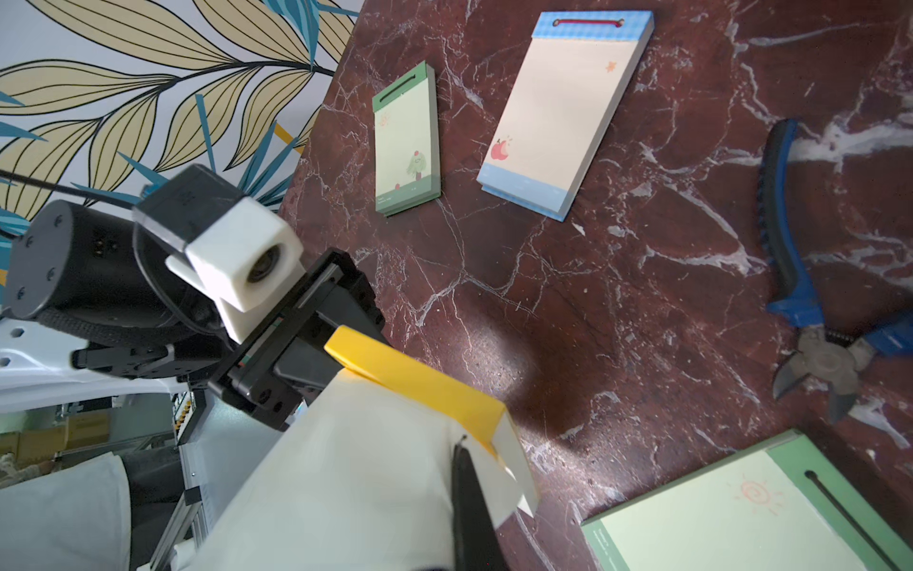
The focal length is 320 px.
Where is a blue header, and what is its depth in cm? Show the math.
Pixel: (553, 28)
Endpoints: (536, 26), (650, 26)
Apparent span = 650 - 536 = 114 px
True span: about 9.4 cm
Depth = focal length * true span / apparent span = 320 * 9.4 / 114 = 26.4 cm
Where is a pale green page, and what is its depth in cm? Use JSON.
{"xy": [733, 518], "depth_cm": 18.1}
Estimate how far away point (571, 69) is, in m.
0.264
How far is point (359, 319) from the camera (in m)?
0.182
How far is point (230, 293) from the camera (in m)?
0.119
